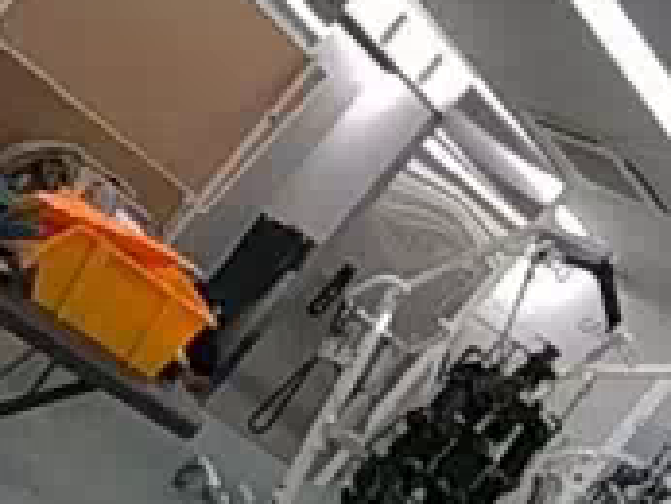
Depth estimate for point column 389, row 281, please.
~3.72 m
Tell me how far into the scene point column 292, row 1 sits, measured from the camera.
~4.27 m
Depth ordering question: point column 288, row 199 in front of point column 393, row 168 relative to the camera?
no
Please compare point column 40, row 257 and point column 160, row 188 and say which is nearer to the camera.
point column 40, row 257
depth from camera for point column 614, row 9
~3.76 m
